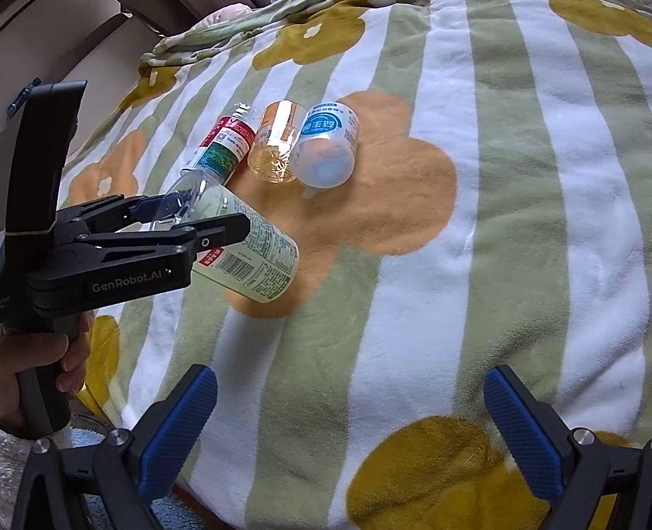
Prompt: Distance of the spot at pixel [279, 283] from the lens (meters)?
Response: The depth is 0.236 m.

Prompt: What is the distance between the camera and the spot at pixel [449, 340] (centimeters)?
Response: Around 19.0 cm.

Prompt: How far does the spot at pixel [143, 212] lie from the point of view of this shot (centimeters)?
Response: The spot at pixel [143, 212] sits about 20.3 cm away.

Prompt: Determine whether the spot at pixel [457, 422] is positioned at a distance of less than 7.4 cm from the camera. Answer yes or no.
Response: no

